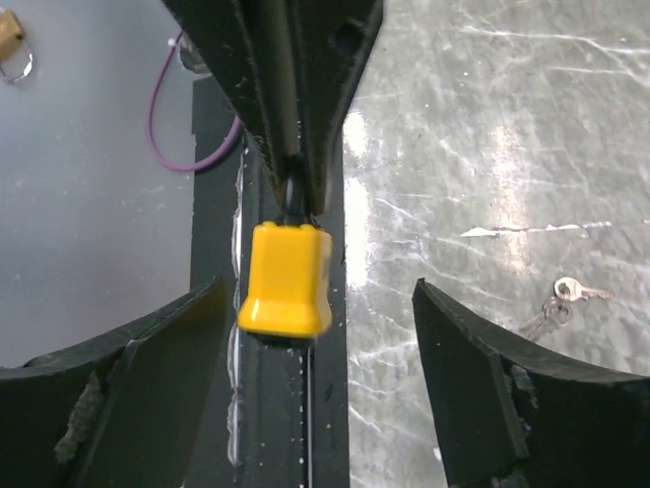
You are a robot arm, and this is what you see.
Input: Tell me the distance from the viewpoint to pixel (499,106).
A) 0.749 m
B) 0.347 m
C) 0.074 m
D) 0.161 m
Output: B) 0.347 m
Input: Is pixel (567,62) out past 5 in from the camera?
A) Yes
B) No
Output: A) Yes
